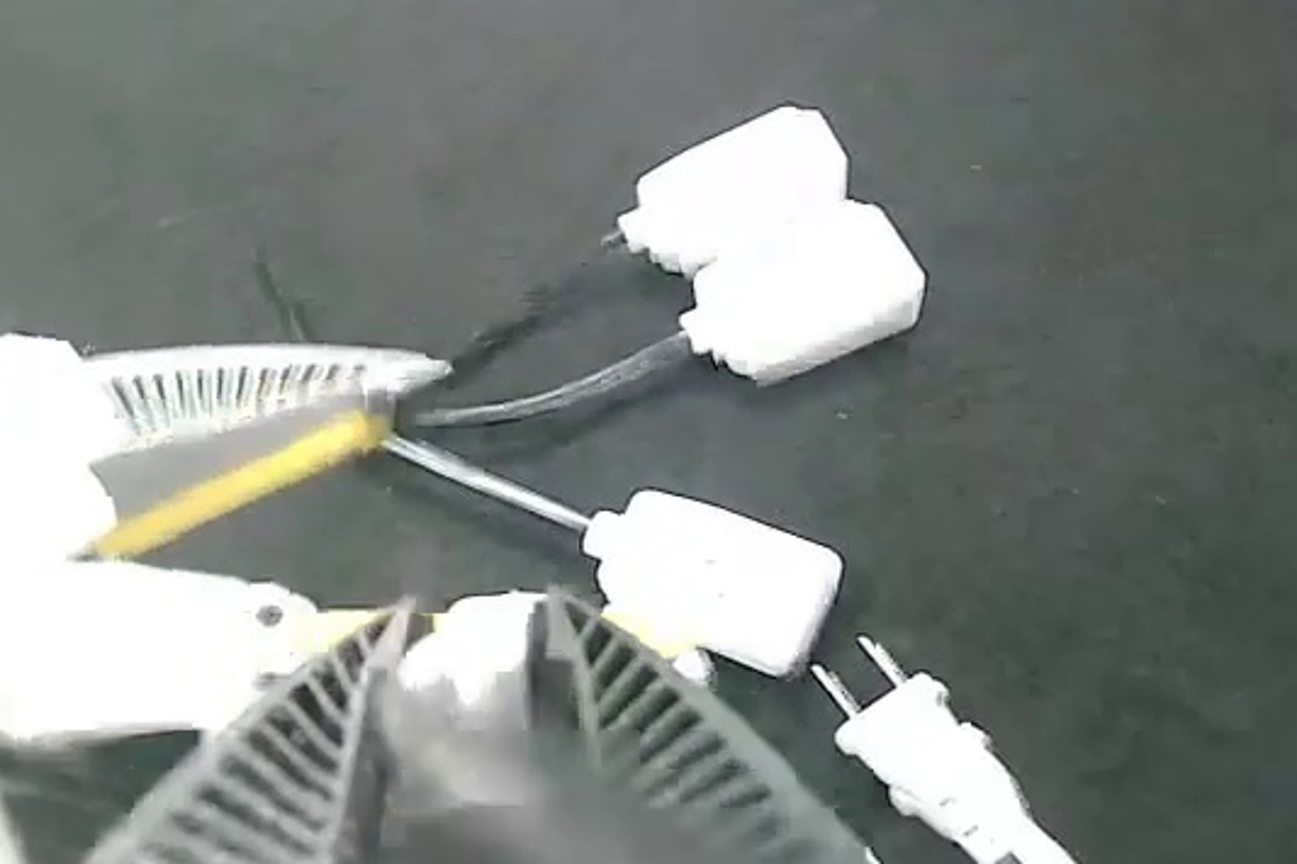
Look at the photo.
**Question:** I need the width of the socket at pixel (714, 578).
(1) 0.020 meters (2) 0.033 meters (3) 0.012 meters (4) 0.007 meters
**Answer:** (2)

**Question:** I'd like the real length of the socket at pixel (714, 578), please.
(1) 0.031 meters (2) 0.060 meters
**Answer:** (2)

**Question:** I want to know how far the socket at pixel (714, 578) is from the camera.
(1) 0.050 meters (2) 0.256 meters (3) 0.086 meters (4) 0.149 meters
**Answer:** (2)

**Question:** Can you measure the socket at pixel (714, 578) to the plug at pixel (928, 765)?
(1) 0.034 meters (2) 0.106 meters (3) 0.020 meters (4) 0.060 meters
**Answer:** (4)

